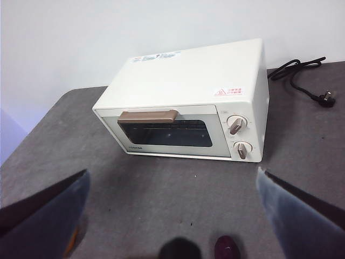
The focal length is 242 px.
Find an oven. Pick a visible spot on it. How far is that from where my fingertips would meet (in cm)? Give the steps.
Where the fingertips would meet: at (177, 175), depth ≈ 13.4 cm
Oven: at (189, 92), depth ≈ 47.6 cm
Ahead = object depth − fingertip depth = 47.6 − 13.4 = 34.2 cm
Right of the fingertips ≈ 2.5 cm
Down from the fingertips ≈ -9.7 cm
Distance = √(ahead² + right² + down²) = √(34.2² + 2.5² + (-9.7)²) = 35.6 cm
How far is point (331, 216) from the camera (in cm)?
8.6
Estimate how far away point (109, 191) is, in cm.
63.9
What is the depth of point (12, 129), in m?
1.40
